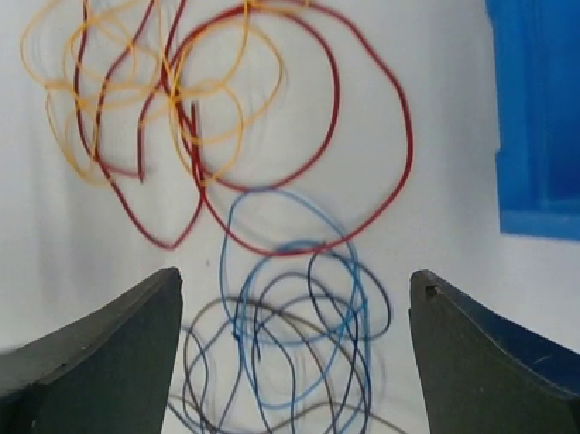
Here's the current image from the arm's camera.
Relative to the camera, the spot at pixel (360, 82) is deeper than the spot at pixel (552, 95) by 5.5 centimeters.
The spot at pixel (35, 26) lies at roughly 49.0 centimeters from the camera.
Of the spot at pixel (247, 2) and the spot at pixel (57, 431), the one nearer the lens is the spot at pixel (57, 431).
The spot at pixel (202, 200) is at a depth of 41.5 centimeters.
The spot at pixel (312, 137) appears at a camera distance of 37.2 centimeters.
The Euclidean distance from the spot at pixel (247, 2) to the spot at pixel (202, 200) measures 14.7 centimeters.
